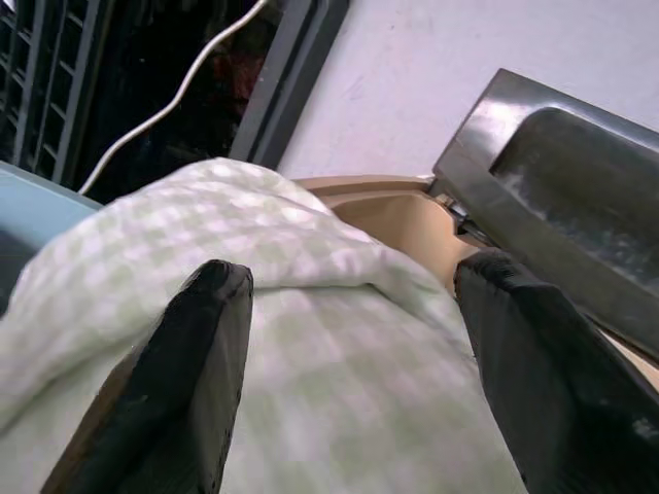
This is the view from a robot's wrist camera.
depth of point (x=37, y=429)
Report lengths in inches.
7 inches
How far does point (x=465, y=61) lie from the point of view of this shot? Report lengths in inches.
24 inches
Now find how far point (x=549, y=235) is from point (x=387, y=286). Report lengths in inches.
12 inches
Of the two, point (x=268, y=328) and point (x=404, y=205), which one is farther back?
point (x=404, y=205)
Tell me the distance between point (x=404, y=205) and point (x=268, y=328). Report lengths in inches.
11 inches
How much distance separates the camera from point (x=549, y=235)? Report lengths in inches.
17 inches
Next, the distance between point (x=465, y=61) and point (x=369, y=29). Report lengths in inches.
7 inches
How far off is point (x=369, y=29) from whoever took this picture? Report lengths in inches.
27 inches
